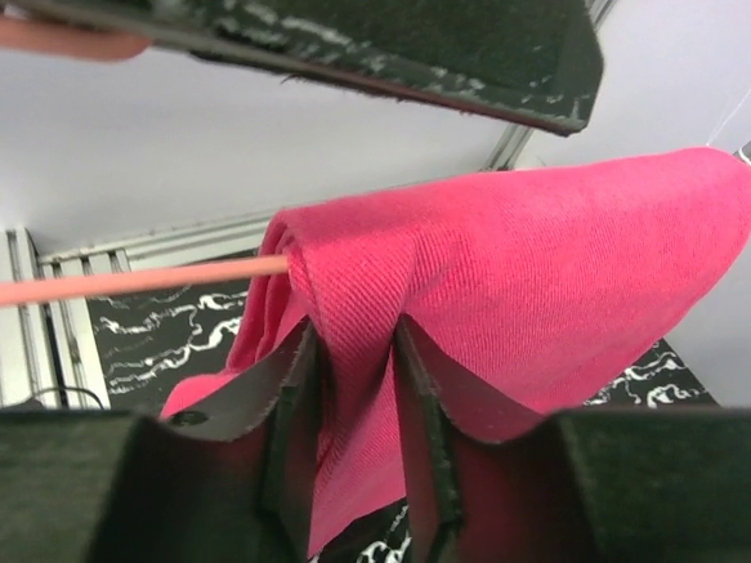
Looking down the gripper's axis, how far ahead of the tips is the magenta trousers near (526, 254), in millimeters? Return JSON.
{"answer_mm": 17}
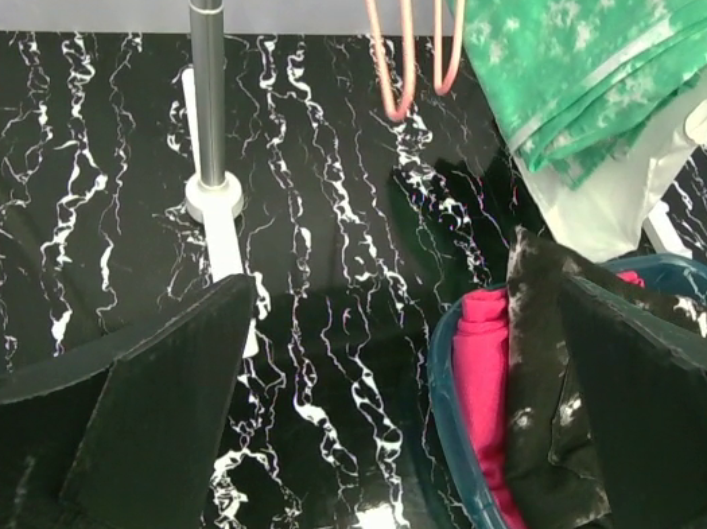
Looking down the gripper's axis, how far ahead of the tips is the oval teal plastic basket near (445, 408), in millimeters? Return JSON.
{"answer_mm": 83}
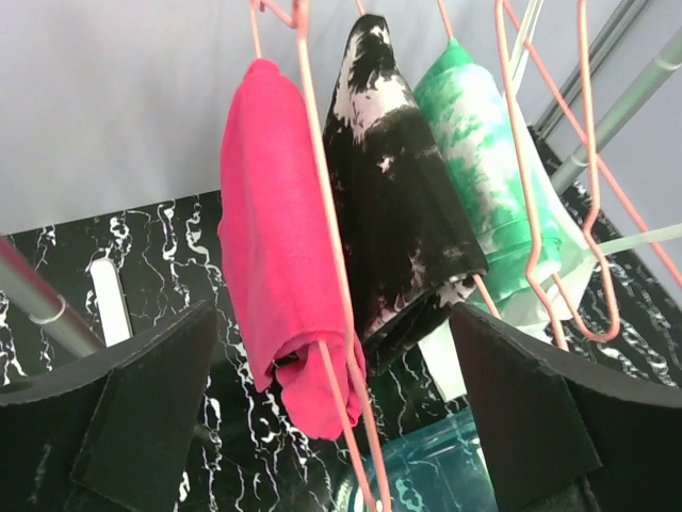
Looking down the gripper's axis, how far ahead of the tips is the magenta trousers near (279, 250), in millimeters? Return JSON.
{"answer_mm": 96}
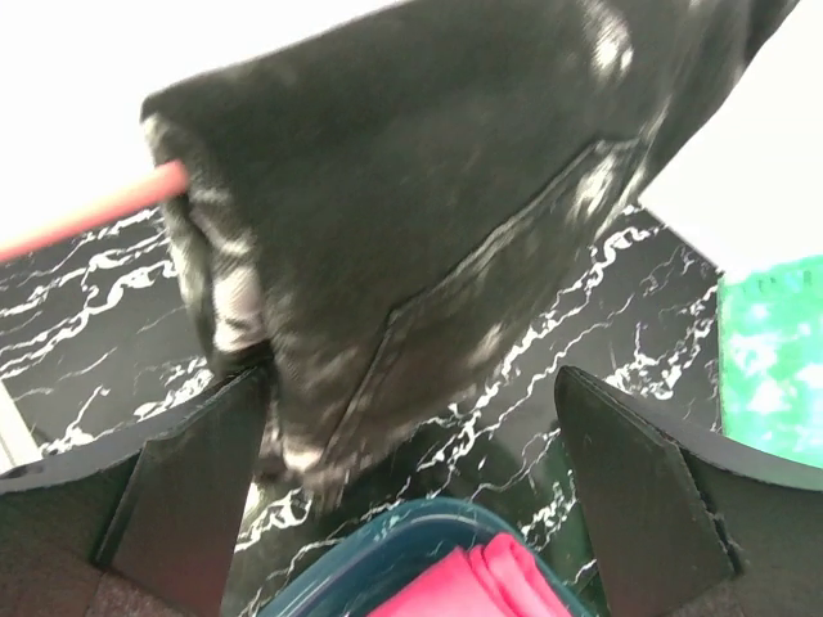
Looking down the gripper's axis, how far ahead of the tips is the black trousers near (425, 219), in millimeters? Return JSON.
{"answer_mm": 9}
